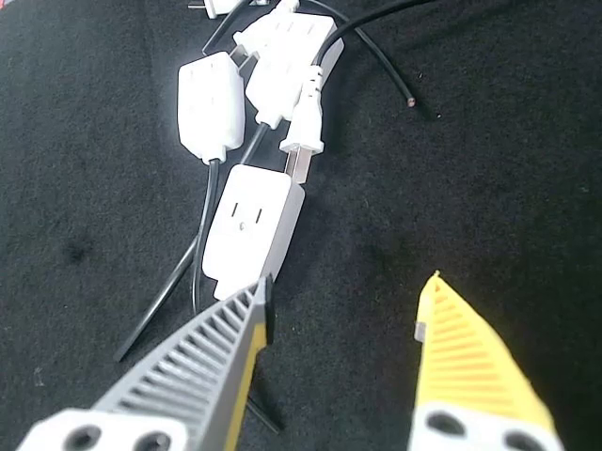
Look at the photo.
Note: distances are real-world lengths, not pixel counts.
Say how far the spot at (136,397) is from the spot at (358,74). 17.3cm
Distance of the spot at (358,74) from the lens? 20.6cm
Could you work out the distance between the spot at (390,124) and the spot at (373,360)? 10.1cm
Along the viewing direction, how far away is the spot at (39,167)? 26.9cm
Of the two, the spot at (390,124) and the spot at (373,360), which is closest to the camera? the spot at (373,360)
